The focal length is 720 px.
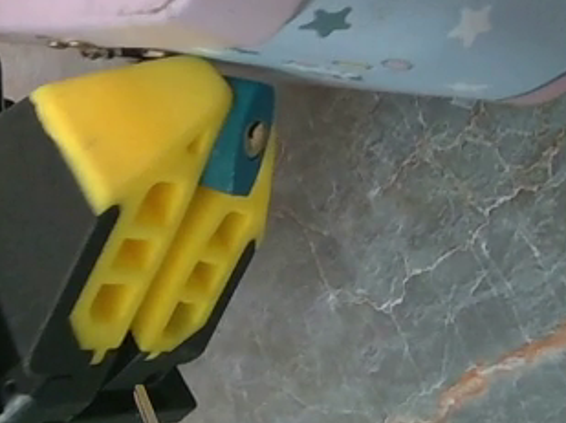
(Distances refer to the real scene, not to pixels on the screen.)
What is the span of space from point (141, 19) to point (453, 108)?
0.333 feet

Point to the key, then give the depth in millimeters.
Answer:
[143,407], 183 millimeters

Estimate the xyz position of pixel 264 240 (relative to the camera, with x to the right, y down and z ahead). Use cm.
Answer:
(-0.7, 1.0, 25.8)

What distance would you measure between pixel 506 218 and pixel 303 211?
81mm

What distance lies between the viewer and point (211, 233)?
0.163 metres

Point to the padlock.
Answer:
(242,136)

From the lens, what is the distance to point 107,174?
13.5 centimetres

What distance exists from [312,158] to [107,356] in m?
0.102

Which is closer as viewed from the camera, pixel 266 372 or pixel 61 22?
pixel 61 22

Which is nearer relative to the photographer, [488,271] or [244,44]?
[244,44]

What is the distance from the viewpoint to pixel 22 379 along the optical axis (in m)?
0.142

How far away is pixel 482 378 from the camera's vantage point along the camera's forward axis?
178 mm

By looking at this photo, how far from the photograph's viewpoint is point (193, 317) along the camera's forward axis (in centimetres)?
17.4

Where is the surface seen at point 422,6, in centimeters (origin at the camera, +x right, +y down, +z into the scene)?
(1.9, -2.9, 10.3)

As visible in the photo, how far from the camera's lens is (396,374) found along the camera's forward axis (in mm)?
204

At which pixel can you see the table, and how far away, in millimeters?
(550,321), 161 millimeters

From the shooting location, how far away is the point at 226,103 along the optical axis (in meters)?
0.147

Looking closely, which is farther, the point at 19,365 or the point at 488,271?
the point at 488,271

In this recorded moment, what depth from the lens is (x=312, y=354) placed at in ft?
0.781

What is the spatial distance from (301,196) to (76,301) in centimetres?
11.1
